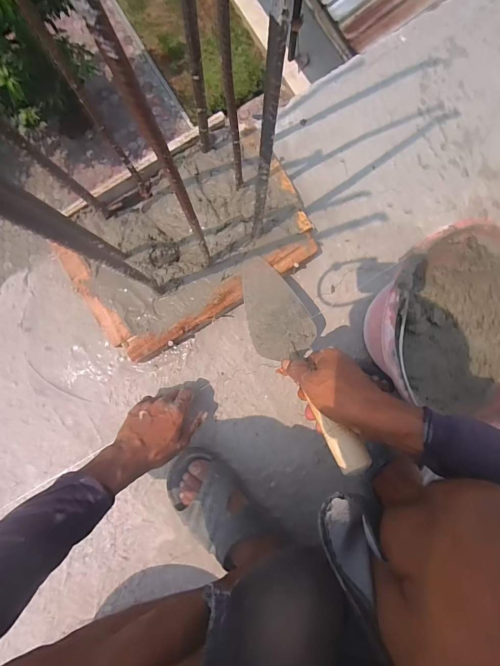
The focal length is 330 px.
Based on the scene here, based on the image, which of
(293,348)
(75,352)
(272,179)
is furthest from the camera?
(75,352)

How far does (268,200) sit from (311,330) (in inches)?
8.30

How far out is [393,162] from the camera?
0.57 metres

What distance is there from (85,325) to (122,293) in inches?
4.51

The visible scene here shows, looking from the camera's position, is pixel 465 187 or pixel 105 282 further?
pixel 465 187

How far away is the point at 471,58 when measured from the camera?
587 millimetres

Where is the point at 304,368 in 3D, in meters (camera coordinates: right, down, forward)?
(0.061, 0.040, 0.378)

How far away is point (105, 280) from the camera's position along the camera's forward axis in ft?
1.63

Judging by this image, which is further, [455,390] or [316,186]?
[316,186]

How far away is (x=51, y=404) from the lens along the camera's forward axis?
0.56 m

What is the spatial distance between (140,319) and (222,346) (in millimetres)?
139

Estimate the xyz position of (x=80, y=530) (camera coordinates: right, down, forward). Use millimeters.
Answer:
(-174, 202, 343)

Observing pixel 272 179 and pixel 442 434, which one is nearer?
pixel 442 434

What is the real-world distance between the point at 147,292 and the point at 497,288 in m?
0.51

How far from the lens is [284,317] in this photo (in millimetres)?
474

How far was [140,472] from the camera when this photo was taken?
422mm

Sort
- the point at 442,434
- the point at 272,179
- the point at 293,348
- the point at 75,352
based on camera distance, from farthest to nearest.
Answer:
the point at 75,352 → the point at 272,179 → the point at 293,348 → the point at 442,434

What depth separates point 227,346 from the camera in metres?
0.56

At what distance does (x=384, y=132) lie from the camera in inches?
22.61

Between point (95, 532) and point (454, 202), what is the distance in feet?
2.71

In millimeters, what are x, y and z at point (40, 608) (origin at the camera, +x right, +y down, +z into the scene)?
(-350, 460, 559)

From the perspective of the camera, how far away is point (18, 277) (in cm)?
56.4

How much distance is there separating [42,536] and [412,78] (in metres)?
0.83
